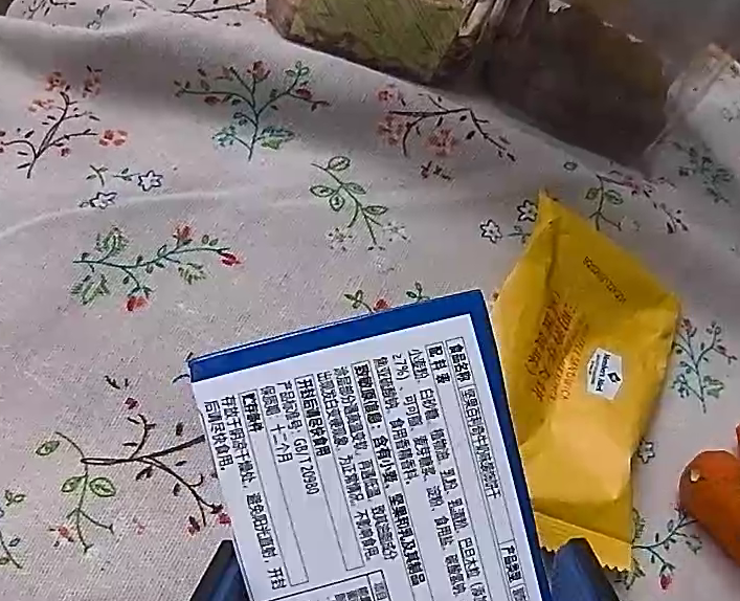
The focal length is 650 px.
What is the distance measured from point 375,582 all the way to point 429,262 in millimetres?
138

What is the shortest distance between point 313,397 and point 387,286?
108 millimetres

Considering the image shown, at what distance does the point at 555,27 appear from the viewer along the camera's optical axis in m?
0.24

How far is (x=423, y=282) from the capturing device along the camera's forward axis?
222 millimetres

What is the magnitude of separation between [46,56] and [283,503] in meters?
0.22

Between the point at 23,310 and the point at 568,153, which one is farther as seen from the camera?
the point at 568,153

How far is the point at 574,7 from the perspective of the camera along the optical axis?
23.2cm

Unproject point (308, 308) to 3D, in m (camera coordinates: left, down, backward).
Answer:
(0.020, 0.002, -0.205)

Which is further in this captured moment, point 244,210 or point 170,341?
point 244,210

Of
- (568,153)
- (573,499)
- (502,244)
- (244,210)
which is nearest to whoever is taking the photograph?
(573,499)

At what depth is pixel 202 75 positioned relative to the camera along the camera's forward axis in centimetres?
23.0

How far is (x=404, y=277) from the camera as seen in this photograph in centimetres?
22.1

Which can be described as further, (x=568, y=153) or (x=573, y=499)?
(x=568, y=153)

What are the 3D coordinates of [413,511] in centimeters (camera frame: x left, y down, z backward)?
(-0.8, 3.7, -10.9)

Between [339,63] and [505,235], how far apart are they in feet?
0.30

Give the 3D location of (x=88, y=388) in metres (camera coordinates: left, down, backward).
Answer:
(0.084, 0.024, -0.178)

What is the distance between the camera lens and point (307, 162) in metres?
0.24

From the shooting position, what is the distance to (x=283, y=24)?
0.855ft

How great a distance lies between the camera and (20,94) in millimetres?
222

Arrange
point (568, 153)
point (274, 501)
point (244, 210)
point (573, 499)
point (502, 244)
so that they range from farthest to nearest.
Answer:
point (568, 153)
point (502, 244)
point (244, 210)
point (573, 499)
point (274, 501)

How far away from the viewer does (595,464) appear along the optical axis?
0.18 metres

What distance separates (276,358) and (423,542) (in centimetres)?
4.2

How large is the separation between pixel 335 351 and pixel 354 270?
0.10m
